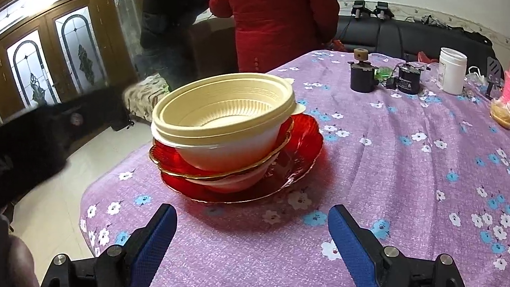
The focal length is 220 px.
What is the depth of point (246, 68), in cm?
96.6
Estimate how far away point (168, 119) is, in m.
0.22
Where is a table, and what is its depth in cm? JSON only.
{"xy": [396, 185], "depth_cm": 21.2}
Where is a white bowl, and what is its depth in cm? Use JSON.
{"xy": [230, 150], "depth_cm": 16.5}
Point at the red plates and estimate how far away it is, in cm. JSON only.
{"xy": [304, 150], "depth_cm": 25.3}
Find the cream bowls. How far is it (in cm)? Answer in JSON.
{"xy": [227, 111], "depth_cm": 27.7}
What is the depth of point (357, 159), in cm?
26.1
